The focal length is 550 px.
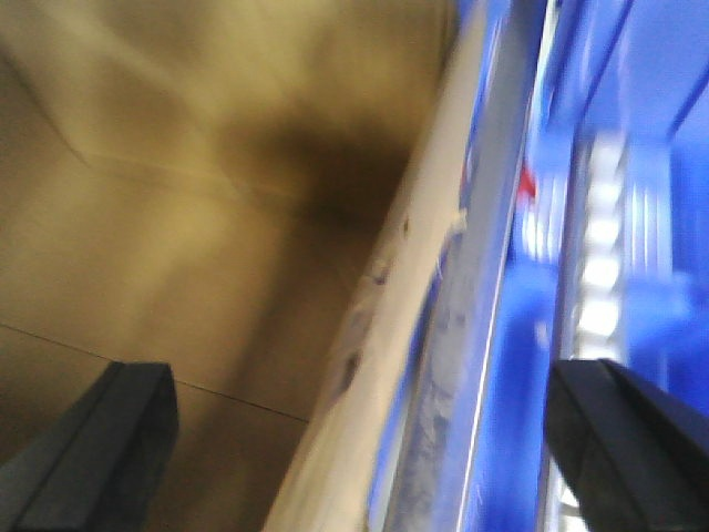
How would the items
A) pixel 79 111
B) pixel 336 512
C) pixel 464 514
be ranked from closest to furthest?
pixel 336 512 < pixel 464 514 < pixel 79 111

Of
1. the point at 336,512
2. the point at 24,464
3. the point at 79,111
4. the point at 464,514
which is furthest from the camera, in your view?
the point at 79,111

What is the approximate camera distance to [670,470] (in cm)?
8.3

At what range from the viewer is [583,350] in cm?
36.2

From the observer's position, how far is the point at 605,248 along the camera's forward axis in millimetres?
408

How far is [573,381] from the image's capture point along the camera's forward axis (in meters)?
0.11

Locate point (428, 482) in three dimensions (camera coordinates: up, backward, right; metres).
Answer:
(-0.119, -0.278, 0.037)

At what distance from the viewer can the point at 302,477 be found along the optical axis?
0.597 feet

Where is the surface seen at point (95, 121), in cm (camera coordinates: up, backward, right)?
(8.6, -37.8, -17.8)

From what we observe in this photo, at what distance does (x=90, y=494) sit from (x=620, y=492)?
7.9 centimetres

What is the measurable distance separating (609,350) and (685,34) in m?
0.21

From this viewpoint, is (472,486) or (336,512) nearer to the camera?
(336,512)

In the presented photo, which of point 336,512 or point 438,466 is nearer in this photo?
point 336,512

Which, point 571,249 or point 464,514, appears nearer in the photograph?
point 464,514

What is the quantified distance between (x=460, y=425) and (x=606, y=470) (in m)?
0.22

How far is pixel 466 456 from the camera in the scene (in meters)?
0.29

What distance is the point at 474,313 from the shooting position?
0.34m

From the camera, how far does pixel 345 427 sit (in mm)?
181

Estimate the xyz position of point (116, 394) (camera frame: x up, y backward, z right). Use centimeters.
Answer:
(-2.7, -10.2, -4.4)

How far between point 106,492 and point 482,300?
28.4 centimetres

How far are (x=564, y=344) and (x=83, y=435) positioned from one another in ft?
1.10

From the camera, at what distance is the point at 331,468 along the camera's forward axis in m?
0.17

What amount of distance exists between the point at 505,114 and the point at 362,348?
0.25 metres
